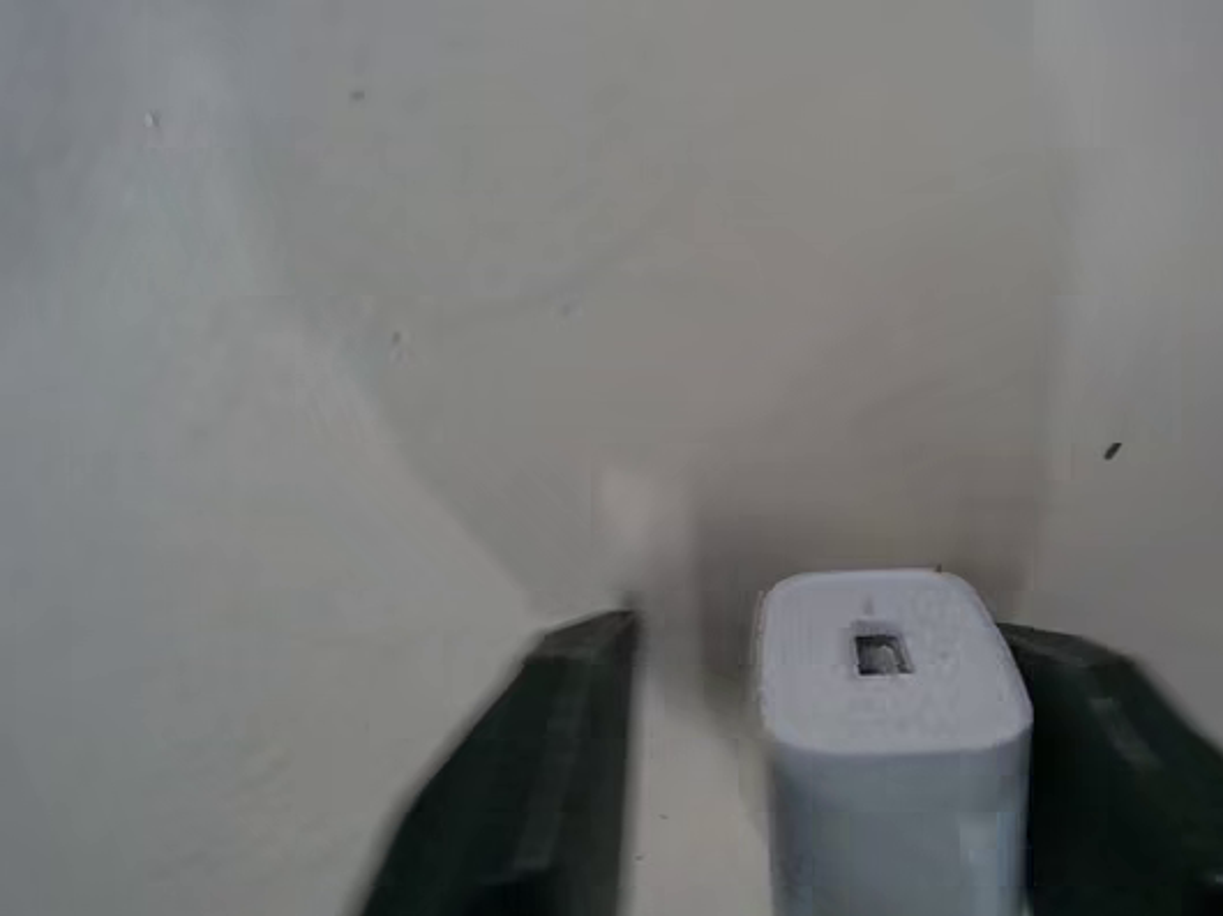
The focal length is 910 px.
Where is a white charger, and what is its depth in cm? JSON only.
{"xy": [889, 764], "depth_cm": 7.7}
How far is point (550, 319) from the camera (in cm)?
9.7
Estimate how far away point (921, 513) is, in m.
0.104
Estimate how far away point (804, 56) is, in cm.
8.7
